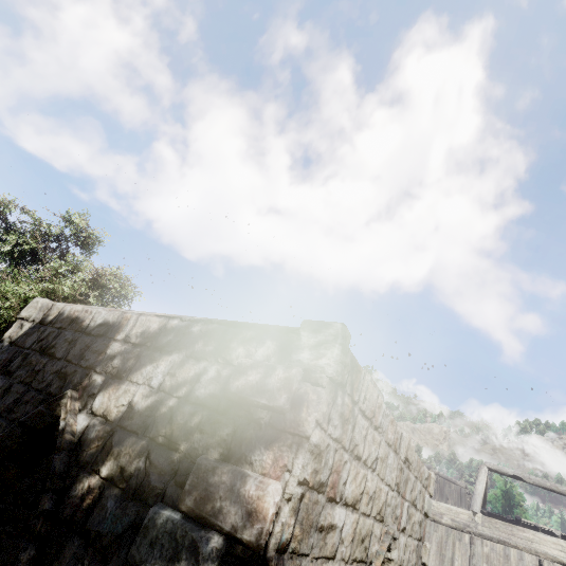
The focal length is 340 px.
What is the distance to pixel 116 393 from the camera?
379 centimetres

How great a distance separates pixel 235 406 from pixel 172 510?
844mm

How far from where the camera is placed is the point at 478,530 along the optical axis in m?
13.8

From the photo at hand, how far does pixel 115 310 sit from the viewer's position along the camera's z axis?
4880 millimetres

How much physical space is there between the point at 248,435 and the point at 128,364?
1.96 metres

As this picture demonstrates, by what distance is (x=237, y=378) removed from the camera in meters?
3.07

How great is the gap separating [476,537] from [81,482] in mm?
16876

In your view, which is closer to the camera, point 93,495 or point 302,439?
point 302,439

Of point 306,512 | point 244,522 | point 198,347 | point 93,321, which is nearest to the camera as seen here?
point 244,522

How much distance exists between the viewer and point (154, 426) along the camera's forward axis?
10.7 ft

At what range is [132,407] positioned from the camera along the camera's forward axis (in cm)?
354

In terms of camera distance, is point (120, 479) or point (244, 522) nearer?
point (244, 522)

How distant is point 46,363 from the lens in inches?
190

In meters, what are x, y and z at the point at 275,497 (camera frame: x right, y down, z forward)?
(-0.04, 1.48, 2.34)

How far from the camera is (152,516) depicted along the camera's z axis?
261 centimetres

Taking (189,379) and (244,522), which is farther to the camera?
(189,379)

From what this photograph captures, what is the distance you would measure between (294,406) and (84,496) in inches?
82.7

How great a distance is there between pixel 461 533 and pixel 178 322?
55.3 feet

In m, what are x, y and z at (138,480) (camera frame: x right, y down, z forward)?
(-1.22, 1.69, 2.97)

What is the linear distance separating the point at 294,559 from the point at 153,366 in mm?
2272

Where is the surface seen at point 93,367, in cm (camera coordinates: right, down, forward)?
(-228, 105, 427)

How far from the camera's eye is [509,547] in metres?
13.1

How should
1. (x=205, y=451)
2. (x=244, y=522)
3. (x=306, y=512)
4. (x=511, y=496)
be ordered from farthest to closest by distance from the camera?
1. (x=511, y=496)
2. (x=205, y=451)
3. (x=306, y=512)
4. (x=244, y=522)
